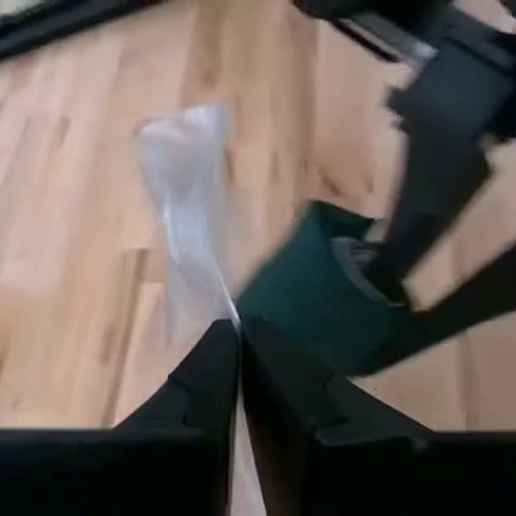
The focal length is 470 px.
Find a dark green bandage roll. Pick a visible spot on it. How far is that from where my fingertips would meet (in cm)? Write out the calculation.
Where the fingertips would meet: pixel (237, 343), depth ≈ 11.0 cm
Dark green bandage roll: pixel (310, 293), depth ≈ 15.2 cm
Forward = object depth - fingertip depth = 15.2 - 11.0 = 4.2 cm
Right of the fingertips ≈ 2.8 cm
Down from the fingertips ≈ -0.9 cm
Straight-line distance = √(forward² + right² + down²) = √(4.2² + 2.8² + (-0.9)²) = 5.1 cm
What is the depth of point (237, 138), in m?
0.41
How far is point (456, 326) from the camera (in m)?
0.14
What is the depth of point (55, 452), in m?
0.03
